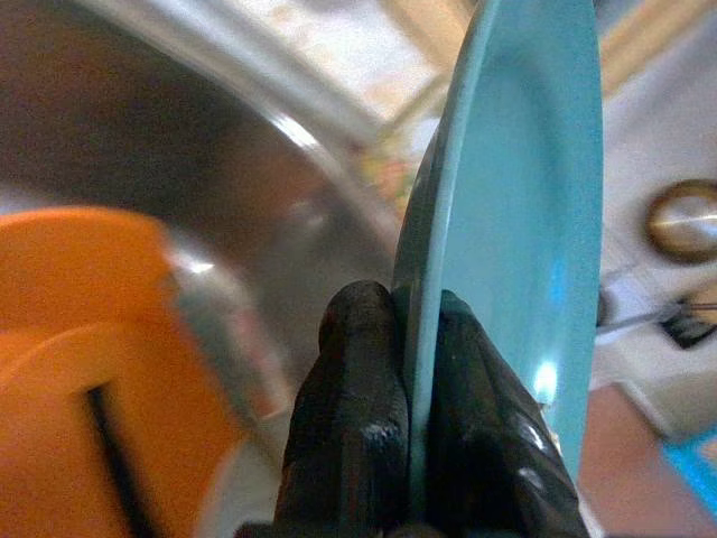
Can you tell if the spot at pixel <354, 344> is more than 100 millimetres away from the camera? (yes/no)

no

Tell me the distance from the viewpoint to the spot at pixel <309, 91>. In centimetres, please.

39.6 centimetres

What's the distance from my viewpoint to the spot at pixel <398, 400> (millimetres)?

62 millimetres

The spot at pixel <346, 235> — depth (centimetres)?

35.2 centimetres

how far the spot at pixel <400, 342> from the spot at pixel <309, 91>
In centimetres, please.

36.8 centimetres

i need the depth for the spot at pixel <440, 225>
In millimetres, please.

68 millimetres

